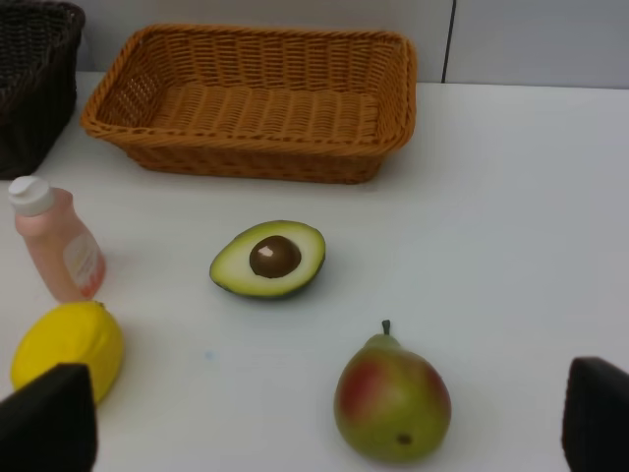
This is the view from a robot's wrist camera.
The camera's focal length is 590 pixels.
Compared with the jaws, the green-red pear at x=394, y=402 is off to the right.
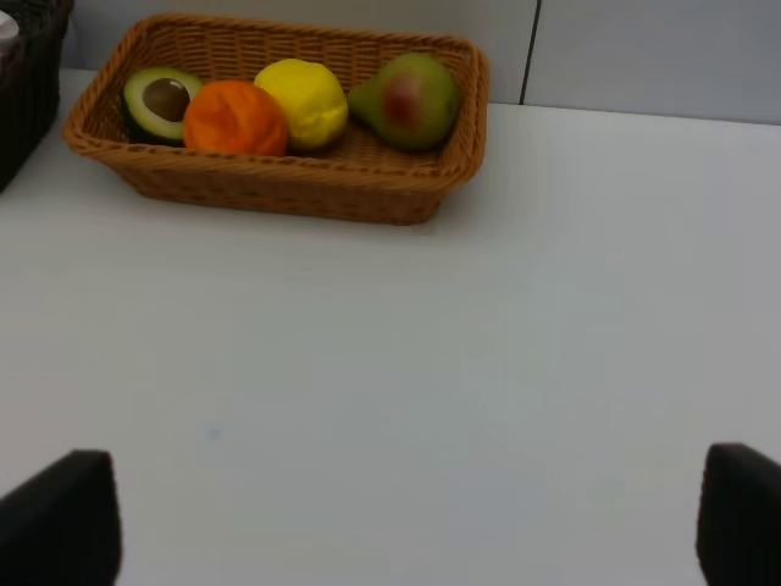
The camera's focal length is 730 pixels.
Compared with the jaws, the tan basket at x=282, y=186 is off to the left.
